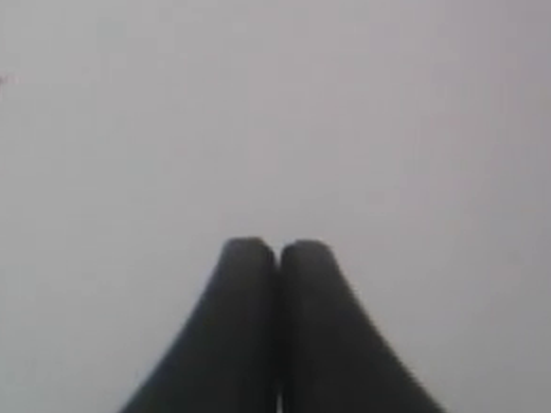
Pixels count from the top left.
Query: Tell me whether point (417, 143) is closer to the camera than point (313, 307). Write 1 for yes and 0 for no.
Result: 0
Query: Checking: how far is point (385, 53) from my camera right now?
Result: about 0.380 meters
Query: How far into the scene is point (459, 305), counting from the camera?
Result: about 0.361 meters
Query: Tell me how far it is between point (385, 53) and point (99, 12).
Result: about 0.119 meters
Query: How far away does point (519, 298) sit from the point where this was shot?
Result: about 0.363 meters
